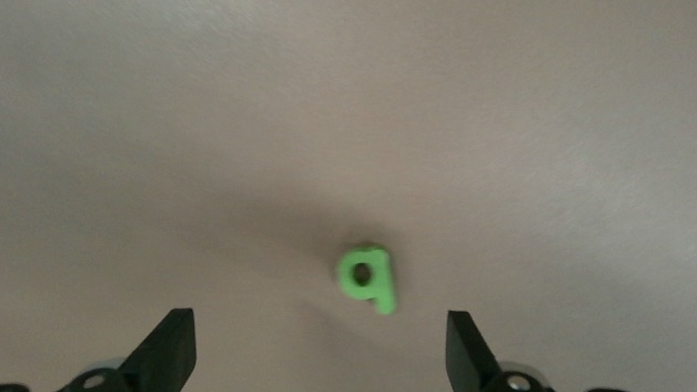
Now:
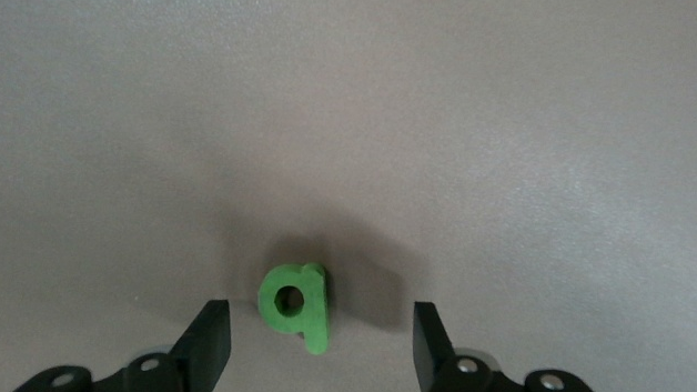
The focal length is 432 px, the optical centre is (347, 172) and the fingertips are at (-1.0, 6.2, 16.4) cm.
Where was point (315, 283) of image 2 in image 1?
[382, 259]
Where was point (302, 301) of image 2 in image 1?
[372, 274]
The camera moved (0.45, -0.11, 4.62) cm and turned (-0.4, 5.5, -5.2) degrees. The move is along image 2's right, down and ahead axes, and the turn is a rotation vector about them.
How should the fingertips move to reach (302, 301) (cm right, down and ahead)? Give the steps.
Same point in image 1: (372, 274)
Lens distortion: small
Without the rotation = (372, 274) rotated by (0.4, -5.5, 5.2) degrees = (321, 271)
Parallax in y = 271 - 301 = -30 px
Pixels from centre = 271 - 172 = 99 px
Depth = (focal length * move down - pixels from centre * move ahead) / parallax = (432 * (-0.11) - 99 * 4.62) / (-30) = (-47.52 - 457.38) / (-30) = -504.9 / (-30) = 16.8 cm
Right of the camera = (x - centre x) * depth / focal length = (302 - 347) * 16.8 / 432 = -1.8 cm
Down from the camera = (y - centre y) * depth / focal length = (301 - 172) * 16.8 / 432 = 5.0 cm
From the fingertips = (right, down, depth) - fingertips = (-1.8, 5.0, 16.8) - (-1.0, 6.2, 16.4) = (-0.8, -1.2, 0.4) cm
Between the fingers? maybe
